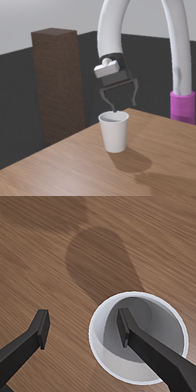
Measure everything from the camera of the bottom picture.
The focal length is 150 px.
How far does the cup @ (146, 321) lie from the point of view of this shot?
22.9 centimeters
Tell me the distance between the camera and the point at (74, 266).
24.7 centimeters
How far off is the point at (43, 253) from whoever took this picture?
25.6 centimeters
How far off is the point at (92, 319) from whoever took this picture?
14.7 centimeters
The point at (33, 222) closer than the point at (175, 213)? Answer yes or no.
no
